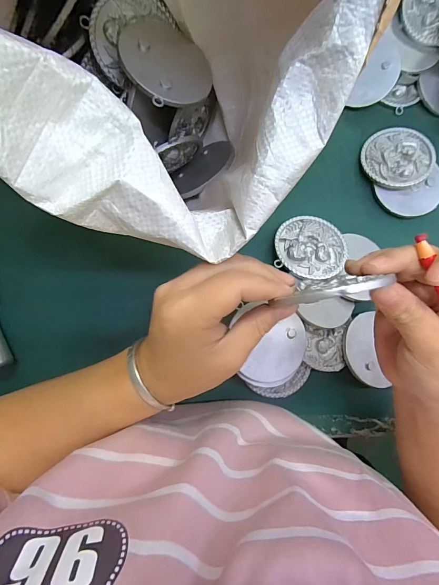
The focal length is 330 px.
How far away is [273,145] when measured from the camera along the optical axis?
0.572 feet

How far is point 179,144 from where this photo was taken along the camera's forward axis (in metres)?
0.28

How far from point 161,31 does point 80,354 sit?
11.32 inches

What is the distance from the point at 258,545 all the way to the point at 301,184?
0.32m

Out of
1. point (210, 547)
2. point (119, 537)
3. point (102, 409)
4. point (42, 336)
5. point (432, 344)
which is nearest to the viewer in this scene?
point (119, 537)

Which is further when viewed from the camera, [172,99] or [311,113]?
[172,99]

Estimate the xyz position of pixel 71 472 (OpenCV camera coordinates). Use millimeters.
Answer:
(-84, 102, 187)

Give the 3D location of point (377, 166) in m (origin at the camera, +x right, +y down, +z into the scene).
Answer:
(0.171, -0.137, 0.359)

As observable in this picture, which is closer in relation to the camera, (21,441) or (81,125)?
(81,125)

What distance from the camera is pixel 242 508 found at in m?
0.20

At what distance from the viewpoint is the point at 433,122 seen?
1.258ft

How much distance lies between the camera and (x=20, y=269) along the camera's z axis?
31.8 centimetres

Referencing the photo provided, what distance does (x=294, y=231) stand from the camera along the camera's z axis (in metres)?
0.34

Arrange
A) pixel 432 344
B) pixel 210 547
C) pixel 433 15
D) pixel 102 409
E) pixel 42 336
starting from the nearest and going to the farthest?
pixel 210 547 < pixel 432 344 < pixel 102 409 < pixel 42 336 < pixel 433 15

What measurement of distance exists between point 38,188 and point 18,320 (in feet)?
0.65

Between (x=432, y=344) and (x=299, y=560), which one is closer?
(x=299, y=560)

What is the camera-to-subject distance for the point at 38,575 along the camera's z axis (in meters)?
0.13

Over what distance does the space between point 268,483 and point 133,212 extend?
0.19m

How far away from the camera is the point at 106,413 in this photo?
0.717 feet

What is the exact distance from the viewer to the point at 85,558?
0.14 m

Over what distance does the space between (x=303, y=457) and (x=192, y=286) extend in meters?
0.15

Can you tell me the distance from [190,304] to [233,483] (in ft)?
0.40

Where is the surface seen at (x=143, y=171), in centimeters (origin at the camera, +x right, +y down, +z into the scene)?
(-3.9, -6.3, 17.2)
